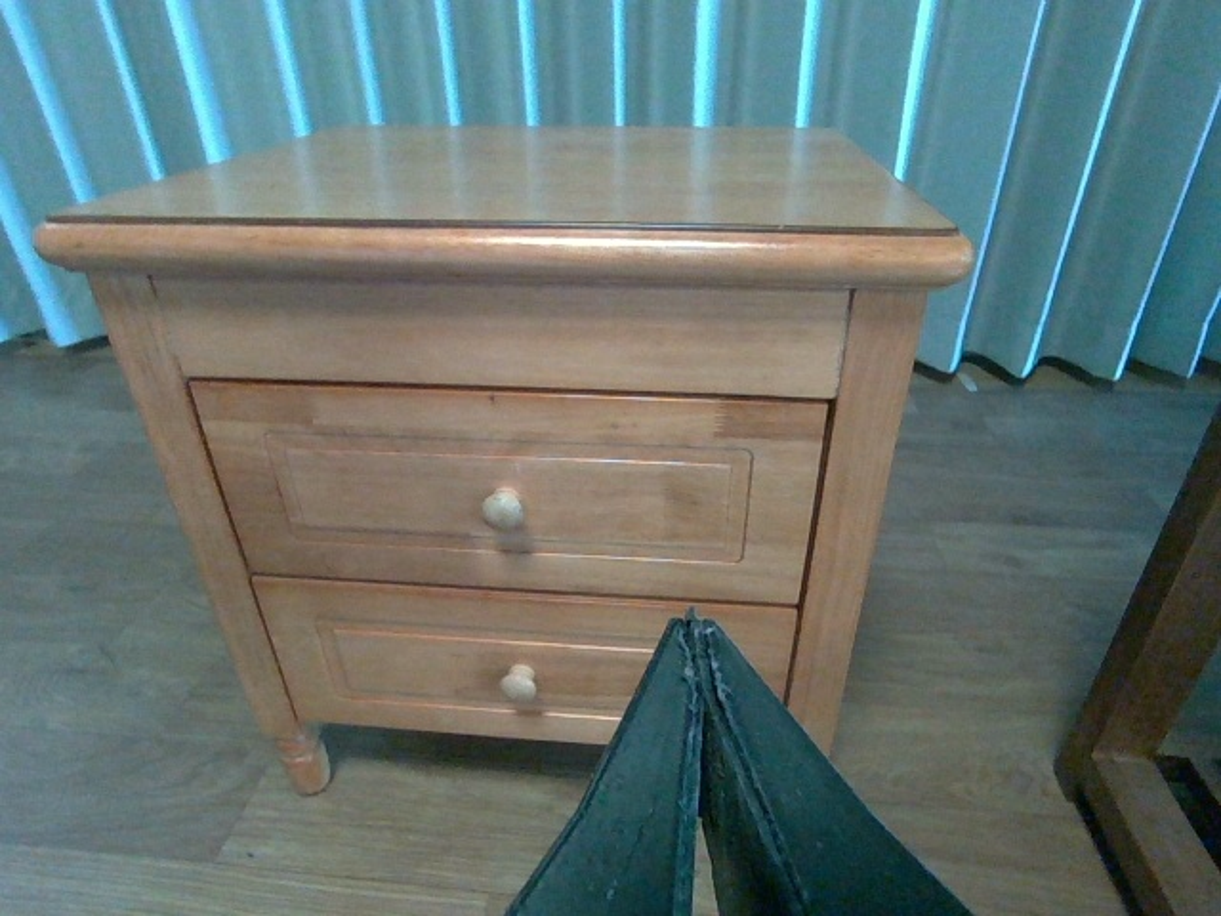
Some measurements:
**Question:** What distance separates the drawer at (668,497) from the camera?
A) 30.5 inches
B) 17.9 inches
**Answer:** B)

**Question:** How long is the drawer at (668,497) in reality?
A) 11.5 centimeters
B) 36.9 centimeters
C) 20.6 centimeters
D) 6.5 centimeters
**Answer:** B)

